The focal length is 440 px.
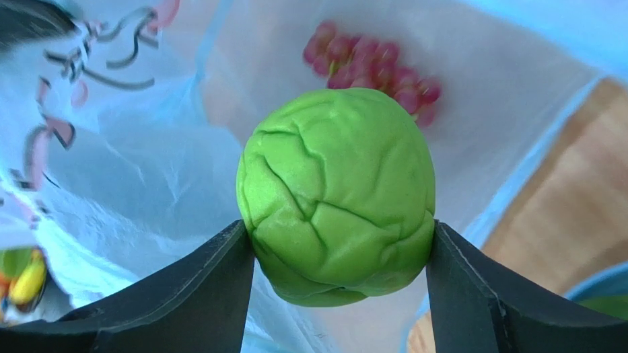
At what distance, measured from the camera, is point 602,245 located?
247 mm

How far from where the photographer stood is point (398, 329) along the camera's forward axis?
334 mm

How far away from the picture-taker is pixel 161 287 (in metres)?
0.088

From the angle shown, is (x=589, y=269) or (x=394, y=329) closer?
(x=589, y=269)

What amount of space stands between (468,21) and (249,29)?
0.761 ft

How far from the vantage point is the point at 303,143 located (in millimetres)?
124

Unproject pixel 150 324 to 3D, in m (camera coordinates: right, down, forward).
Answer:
(-0.025, 0.023, 0.069)

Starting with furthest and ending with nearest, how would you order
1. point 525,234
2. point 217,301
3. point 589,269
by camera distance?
point 525,234
point 589,269
point 217,301

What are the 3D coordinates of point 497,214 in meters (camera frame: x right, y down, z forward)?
(0.125, 0.026, 0.289)

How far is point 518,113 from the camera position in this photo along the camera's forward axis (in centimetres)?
28.2

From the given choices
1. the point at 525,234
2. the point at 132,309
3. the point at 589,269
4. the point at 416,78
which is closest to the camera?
the point at 132,309

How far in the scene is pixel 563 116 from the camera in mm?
264

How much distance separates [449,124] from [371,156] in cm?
21.2

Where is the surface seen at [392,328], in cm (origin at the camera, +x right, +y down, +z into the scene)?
(6.2, 12.0, 33.8)

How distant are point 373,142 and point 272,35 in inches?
13.77

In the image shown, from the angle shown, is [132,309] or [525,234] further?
[525,234]

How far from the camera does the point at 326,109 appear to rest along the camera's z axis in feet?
0.416

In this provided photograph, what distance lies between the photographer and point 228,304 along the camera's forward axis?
0.113 m

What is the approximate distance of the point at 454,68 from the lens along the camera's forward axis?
313 mm

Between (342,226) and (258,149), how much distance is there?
0.035 m

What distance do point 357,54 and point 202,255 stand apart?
10.33 inches

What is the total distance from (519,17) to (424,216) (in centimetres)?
22.4
